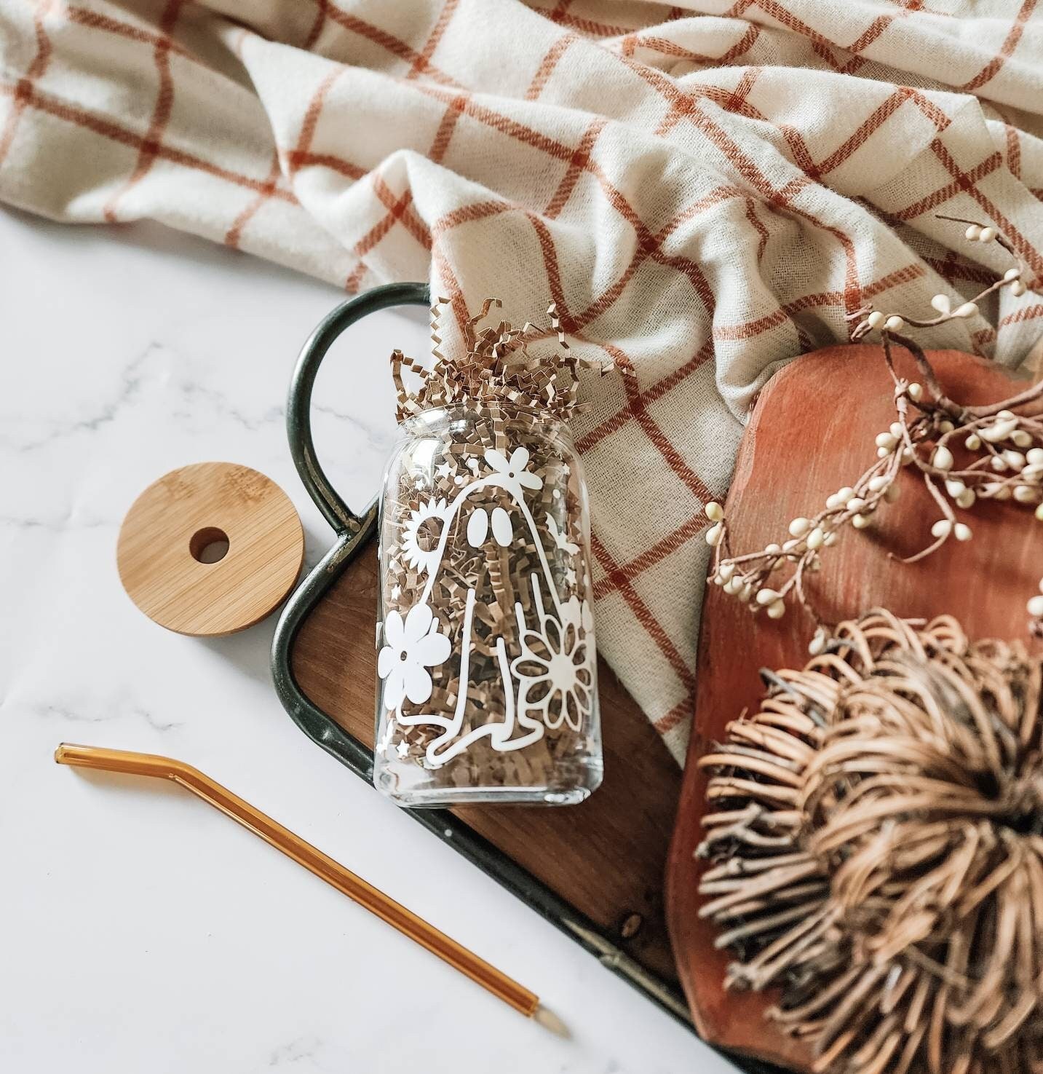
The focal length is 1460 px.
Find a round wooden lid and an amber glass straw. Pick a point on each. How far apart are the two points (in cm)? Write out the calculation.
Round wooden lid: at (198, 547), depth ≈ 55.8 cm
Amber glass straw: at (308, 863), depth ≈ 53.2 cm
Gap across the image ≈ 12.4 cm
Depth gap = 55.8 - 53.2 = 2.6 cm
Distance = sqrt(gap across the image^2 + depth gap^2) = sqrt(12.4^2 + 2.6^2) = 12.7 cm
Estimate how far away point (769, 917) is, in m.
0.434
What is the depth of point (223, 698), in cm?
56.0
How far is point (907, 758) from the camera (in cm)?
39.9
